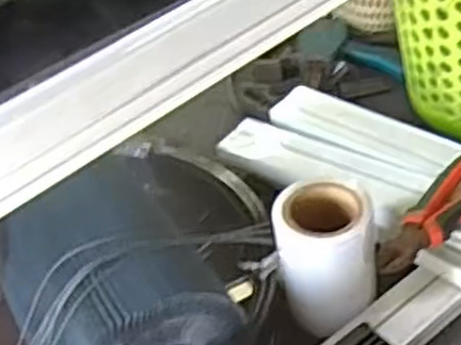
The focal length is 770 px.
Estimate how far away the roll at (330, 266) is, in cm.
56.1
